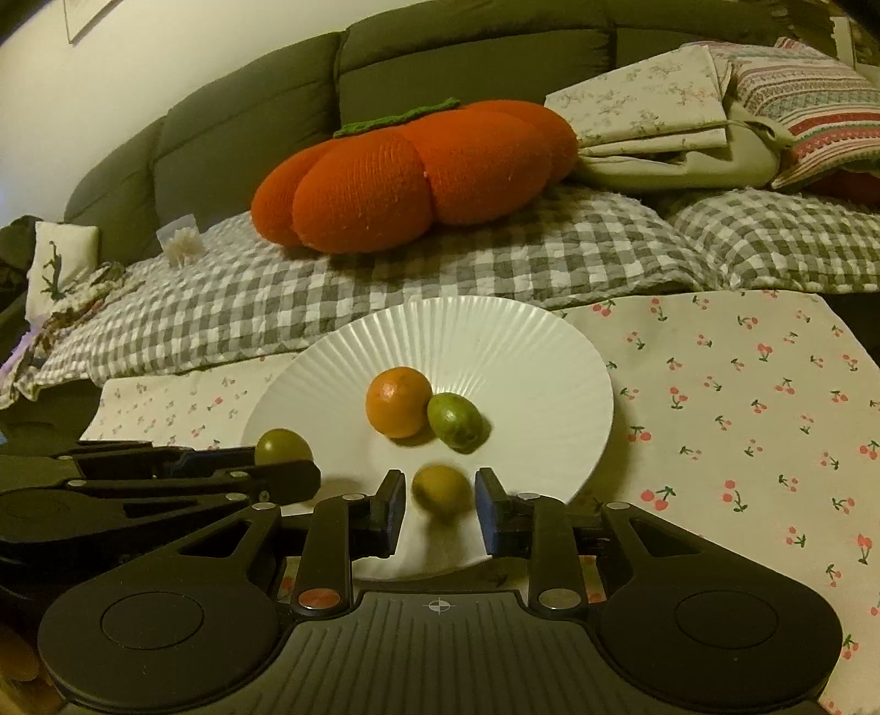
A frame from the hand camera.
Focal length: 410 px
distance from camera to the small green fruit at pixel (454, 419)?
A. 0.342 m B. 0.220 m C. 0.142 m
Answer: B
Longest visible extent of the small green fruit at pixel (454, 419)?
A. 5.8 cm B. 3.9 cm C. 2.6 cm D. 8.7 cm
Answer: B
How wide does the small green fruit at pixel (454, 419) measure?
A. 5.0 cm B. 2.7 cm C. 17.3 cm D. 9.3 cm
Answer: B
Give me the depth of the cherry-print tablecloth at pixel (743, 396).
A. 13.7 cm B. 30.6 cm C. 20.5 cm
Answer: C
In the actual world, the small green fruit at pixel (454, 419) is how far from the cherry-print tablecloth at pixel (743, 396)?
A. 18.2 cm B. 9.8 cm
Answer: A
